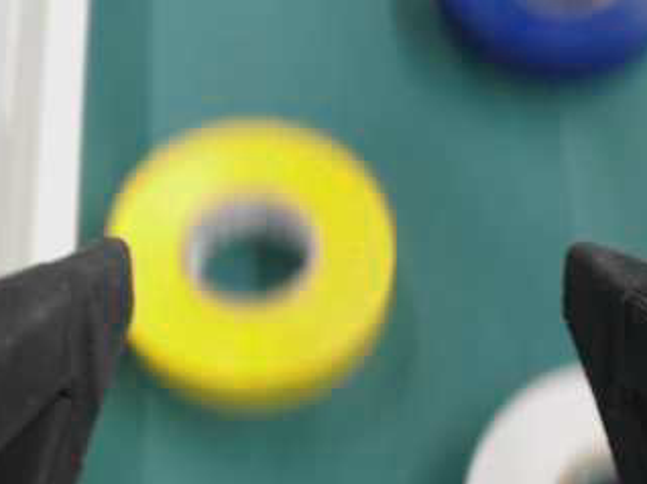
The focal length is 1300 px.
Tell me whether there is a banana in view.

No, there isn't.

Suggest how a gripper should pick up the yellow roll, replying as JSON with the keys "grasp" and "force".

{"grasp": "close the fingers on opposite sides of the outer rim", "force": "gentle but firm"}

How far is the yellow roll seen at (x=263, y=259) located from pixel (x=169, y=177)?

Roughly 3.4 centimeters.

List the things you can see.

Yellow roll, blue roll, white roll, green surface, white edge, dark gripper fingers

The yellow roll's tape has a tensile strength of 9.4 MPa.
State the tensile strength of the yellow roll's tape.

The yellow roll's tape has a tensile strength of 9.4 MPa.

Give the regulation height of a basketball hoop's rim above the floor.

10 feet (about 3.05 m)

